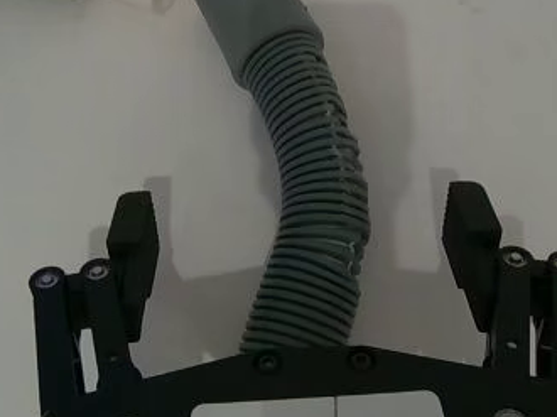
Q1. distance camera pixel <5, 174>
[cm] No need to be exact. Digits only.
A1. 18

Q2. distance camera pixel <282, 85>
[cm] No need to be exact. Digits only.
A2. 15

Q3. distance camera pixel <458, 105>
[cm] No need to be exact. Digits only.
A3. 17

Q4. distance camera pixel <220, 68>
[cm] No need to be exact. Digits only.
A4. 18

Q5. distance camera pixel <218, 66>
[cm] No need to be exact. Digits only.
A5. 18

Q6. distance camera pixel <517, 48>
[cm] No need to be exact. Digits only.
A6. 18

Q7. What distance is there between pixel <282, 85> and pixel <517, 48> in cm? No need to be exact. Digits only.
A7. 7

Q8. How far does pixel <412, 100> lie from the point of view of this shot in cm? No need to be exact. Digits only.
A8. 18

